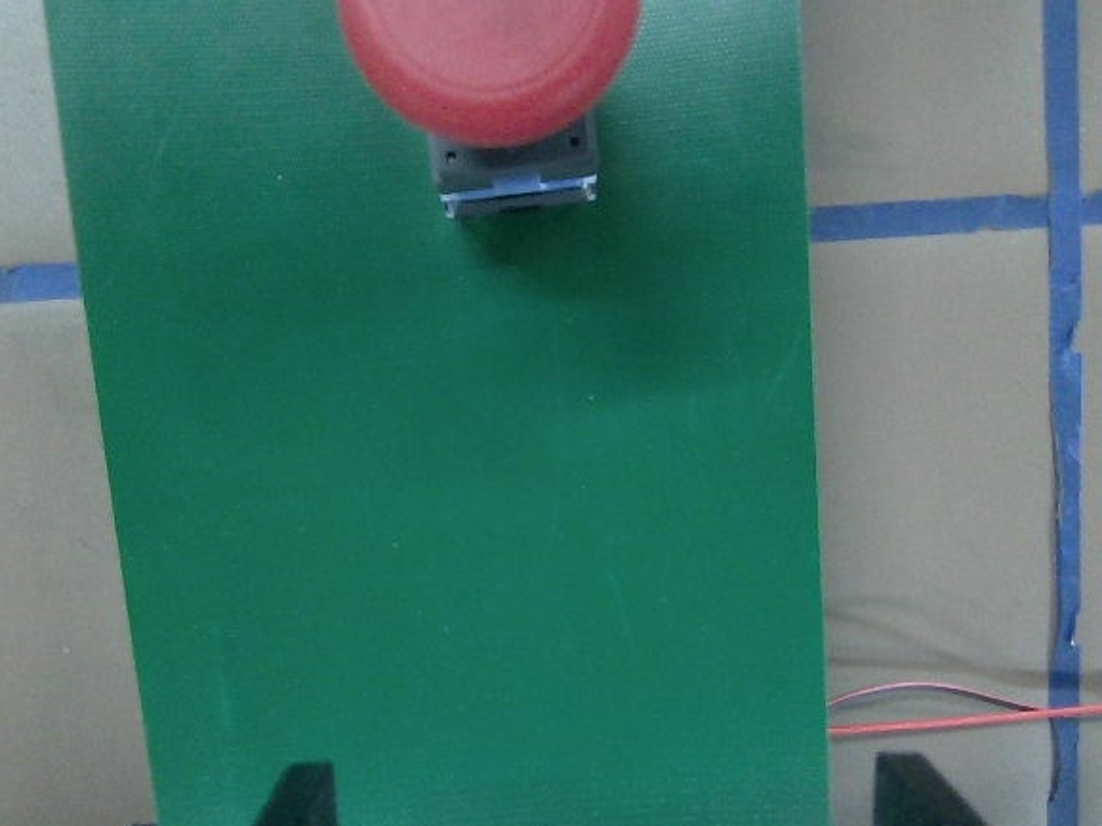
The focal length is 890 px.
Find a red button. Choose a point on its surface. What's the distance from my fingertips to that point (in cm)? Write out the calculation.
Where the fingertips would meet: at (599, 779), depth ~ 16.0 cm
Red button: at (481, 71), depth ~ 11.9 cm
Forward = object depth - fingertip depth = 11.9 - 16.0 = -4.1 cm
Right of the fingertips ~ -1.9 cm
Down from the fingertips ~ -11.0 cm
Distance = sqrt(forward**2 + right**2 + down**2) = sqrt((-4.1)**2 + (-1.9)**2 + (-11.0)**2) = 11.9 cm
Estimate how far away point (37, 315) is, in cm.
25.0
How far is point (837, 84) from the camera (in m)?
0.248
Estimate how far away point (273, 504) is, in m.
0.184
